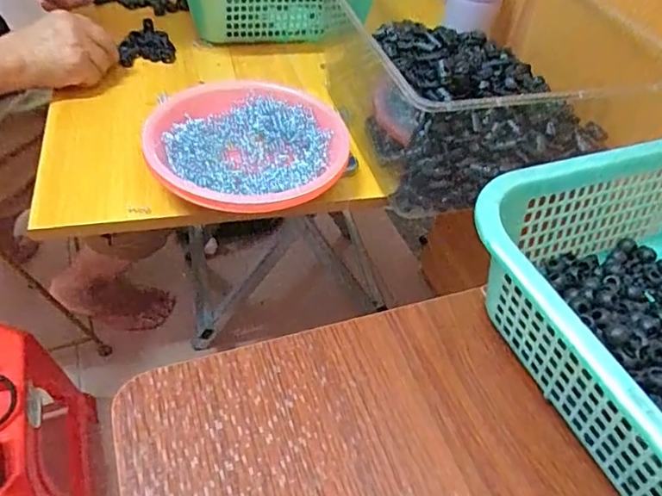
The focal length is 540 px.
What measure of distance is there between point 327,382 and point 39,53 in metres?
0.524

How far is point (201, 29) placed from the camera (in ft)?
2.683

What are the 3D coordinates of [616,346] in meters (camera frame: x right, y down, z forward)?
(0.183, 0.063, 0.345)

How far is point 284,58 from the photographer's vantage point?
2.572ft

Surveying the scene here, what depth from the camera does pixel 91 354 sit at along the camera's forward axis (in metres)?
0.943

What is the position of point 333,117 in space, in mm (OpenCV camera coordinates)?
(2, -139, 574)

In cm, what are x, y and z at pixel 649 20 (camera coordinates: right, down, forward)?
(35.9, -25.7, 60.9)

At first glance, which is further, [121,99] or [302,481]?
[121,99]

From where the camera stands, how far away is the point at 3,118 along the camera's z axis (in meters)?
0.634

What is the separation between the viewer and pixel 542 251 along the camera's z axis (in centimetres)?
43.9

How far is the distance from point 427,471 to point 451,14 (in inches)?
27.64

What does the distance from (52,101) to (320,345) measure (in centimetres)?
48.7

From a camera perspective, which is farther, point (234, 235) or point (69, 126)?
point (234, 235)

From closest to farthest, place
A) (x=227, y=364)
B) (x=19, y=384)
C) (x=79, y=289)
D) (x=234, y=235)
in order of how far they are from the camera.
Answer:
(x=227, y=364) → (x=19, y=384) → (x=79, y=289) → (x=234, y=235)

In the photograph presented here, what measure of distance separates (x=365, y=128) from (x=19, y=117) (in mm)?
414

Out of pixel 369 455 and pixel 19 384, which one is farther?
pixel 19 384

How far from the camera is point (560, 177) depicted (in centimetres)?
40.6

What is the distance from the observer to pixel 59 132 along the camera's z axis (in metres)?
0.663

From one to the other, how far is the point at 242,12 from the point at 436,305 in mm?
534

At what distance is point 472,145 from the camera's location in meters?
0.570

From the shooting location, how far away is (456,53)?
2.062 feet

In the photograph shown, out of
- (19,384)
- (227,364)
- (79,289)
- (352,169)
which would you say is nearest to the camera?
(227,364)

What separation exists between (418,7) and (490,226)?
0.912 m
